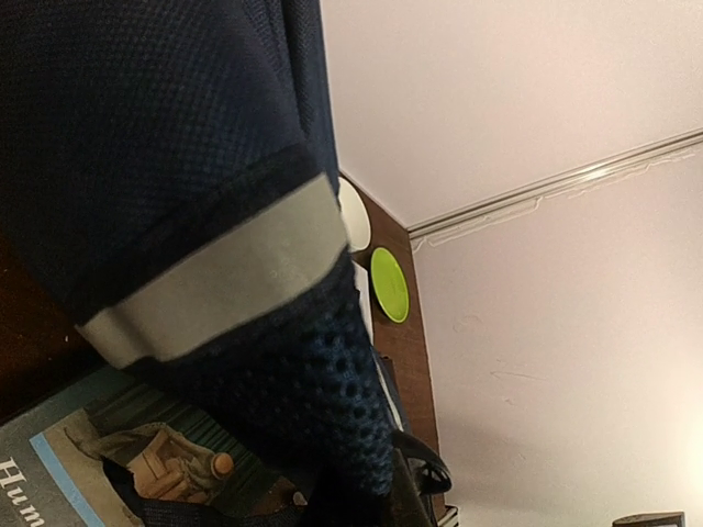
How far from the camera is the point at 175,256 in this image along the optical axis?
6.6 centimetres

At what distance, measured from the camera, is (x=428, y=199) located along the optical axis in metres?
0.885

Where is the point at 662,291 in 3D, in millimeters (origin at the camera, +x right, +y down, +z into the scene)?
(676, 37, 636)

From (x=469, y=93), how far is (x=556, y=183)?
401mm

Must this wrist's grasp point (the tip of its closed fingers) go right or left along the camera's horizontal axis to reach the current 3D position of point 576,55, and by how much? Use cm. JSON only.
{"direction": "right", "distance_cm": 38.3}

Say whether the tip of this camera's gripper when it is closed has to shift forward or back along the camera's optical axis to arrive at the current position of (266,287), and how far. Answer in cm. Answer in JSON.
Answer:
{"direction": "back", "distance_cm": 2.5}

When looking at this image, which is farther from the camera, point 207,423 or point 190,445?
point 207,423

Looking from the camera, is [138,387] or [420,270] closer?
[138,387]

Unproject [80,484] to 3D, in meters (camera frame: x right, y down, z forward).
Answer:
(-0.180, 0.135, 0.164)

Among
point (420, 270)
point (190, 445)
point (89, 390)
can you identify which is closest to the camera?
point (89, 390)

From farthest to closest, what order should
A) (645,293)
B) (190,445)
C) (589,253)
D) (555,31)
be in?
(589,253)
(645,293)
(555,31)
(190,445)

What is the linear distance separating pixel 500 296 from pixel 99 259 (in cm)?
88.4

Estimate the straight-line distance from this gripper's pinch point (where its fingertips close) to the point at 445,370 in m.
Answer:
0.825

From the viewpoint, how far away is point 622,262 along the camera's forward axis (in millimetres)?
708

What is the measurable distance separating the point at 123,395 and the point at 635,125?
3.379 feet

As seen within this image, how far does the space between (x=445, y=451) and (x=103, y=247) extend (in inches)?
35.11

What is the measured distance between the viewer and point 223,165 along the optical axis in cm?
6.4

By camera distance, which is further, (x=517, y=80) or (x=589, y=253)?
(x=589, y=253)

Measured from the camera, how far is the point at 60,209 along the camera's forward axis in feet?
0.203

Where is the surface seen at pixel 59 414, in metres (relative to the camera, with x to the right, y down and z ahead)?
(-0.192, 0.089, 0.170)

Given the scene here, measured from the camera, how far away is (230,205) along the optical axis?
6.5cm

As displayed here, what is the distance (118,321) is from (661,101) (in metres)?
0.980

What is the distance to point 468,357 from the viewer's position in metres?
0.852

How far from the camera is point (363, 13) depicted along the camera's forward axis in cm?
43.6

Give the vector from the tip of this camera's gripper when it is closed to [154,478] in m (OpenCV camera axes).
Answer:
(-0.151, 0.095, 0.119)

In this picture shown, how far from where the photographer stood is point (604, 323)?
0.696 meters
